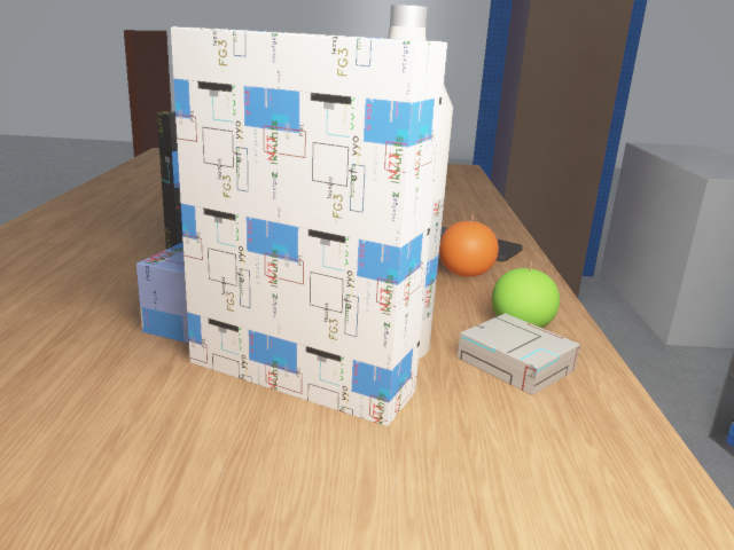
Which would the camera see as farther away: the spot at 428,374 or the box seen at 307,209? The spot at 428,374
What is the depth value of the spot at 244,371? 54.5 cm
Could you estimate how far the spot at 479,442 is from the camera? 48.2 cm
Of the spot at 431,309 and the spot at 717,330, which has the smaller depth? The spot at 431,309
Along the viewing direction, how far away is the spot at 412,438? 48.3 cm
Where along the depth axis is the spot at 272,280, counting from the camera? 50.0 cm
